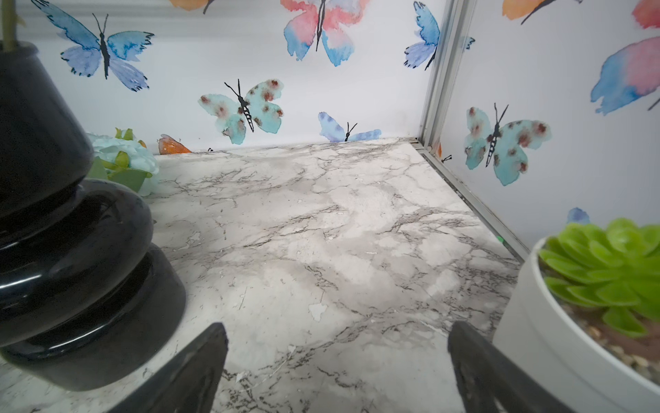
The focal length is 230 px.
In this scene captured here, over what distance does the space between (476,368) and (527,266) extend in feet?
0.310

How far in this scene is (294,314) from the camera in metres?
0.200

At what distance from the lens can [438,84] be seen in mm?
437

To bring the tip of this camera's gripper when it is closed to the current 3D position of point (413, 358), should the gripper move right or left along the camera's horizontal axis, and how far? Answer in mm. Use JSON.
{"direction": "right", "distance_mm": 61}

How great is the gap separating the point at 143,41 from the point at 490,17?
20.84 inches

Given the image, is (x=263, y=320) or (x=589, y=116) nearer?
(x=263, y=320)

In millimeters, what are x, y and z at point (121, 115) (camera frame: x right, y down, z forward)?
(-365, -145, 400)

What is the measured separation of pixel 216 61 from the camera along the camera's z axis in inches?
14.95

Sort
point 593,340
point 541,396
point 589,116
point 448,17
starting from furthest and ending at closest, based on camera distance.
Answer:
point 448,17, point 589,116, point 593,340, point 541,396

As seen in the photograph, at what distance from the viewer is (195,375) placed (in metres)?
0.077

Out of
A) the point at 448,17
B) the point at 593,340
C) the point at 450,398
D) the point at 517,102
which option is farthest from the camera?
the point at 448,17

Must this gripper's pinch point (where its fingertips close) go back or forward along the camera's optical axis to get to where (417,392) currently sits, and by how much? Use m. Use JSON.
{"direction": "forward", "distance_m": 0.064}

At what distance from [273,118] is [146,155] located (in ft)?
0.693

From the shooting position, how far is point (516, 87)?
12.53 inches

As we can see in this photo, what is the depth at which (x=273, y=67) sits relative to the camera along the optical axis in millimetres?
397

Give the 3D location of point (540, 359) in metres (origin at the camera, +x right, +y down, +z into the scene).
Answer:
(0.120, 0.083, 0.132)

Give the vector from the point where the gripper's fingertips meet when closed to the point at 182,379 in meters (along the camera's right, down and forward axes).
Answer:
(-0.046, -0.001, -0.025)

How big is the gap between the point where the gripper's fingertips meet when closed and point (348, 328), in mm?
107

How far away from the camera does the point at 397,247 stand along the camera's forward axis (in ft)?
0.843

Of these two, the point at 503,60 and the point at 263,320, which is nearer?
the point at 263,320

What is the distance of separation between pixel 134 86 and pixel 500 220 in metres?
0.624

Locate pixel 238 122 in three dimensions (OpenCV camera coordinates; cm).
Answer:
(-17.6, -14.5, 43.5)

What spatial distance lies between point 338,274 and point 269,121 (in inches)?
12.83

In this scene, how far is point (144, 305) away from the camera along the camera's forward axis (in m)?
0.156

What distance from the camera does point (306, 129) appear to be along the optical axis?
462mm

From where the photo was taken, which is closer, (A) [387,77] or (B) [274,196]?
(B) [274,196]

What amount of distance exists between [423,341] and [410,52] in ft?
1.433
